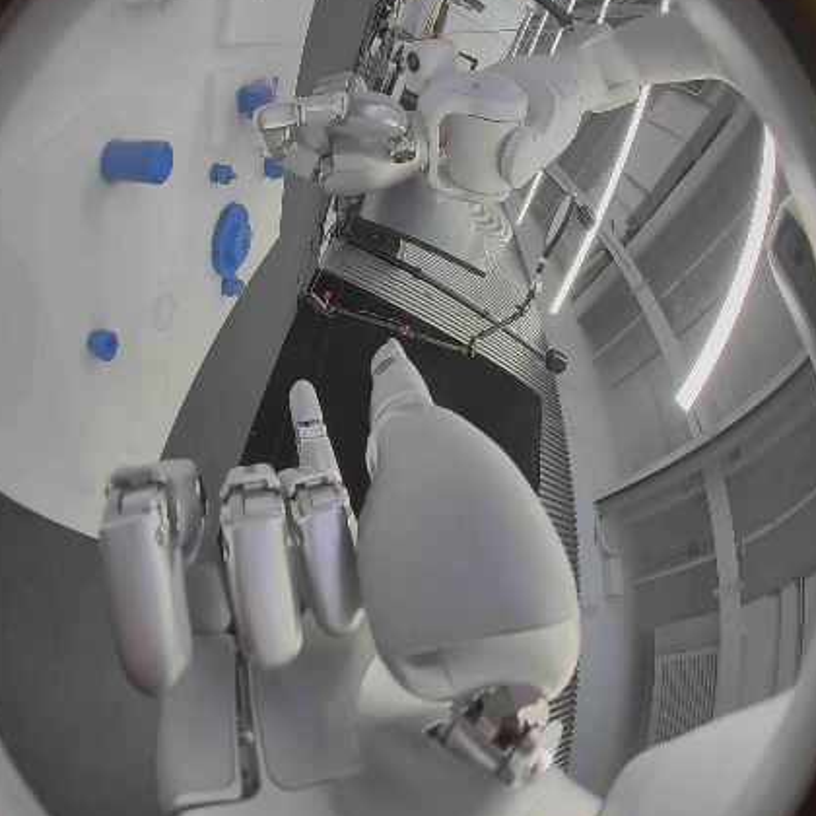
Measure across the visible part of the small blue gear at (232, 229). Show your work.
Actual span ≈ 6.1 cm
Opposite edges: (232, 203), (232, 276)
Span in the image = 276 - 203 = 73 px
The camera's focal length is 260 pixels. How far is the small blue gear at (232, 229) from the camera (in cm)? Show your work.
Distance = focal length × actual span / span in the image = 260 × 6.1 / 73 = 21.7 cm
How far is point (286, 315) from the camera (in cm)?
59.4
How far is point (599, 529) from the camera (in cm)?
150.4
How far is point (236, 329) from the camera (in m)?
0.320
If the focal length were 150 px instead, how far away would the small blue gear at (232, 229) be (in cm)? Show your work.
Distance = focal length × actual span / span in the image = 150 × 6.1 / 73 = 12.5 cm
